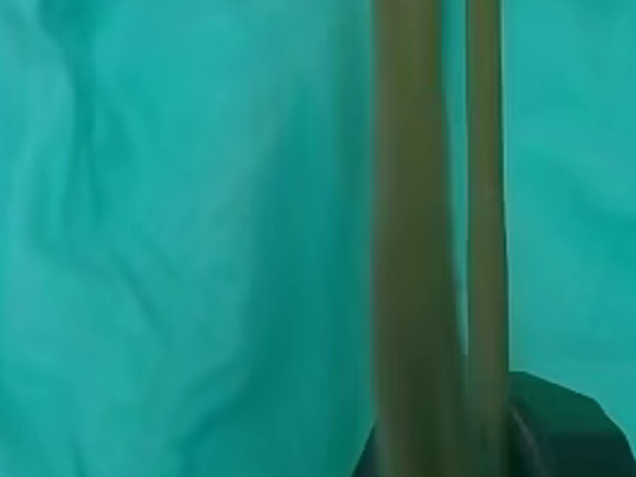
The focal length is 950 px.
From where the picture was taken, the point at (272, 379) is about 17.0 cm away.
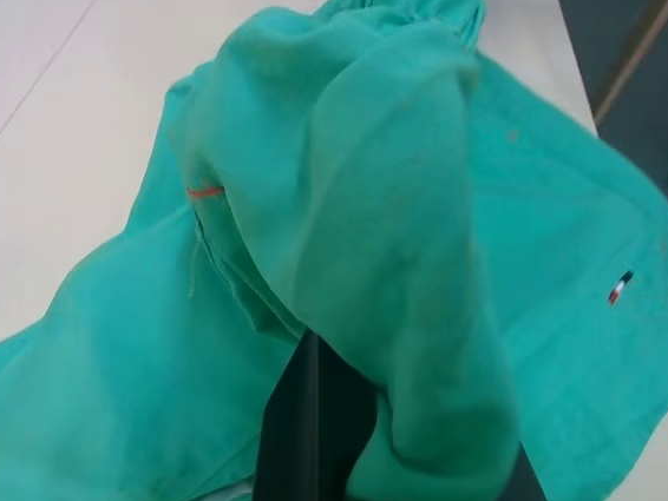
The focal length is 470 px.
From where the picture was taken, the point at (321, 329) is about 6.4 cm away.
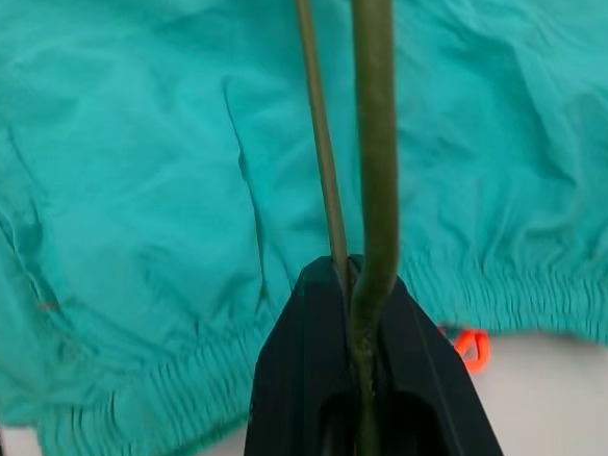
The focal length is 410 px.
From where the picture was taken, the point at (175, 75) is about 16.2 cm away.
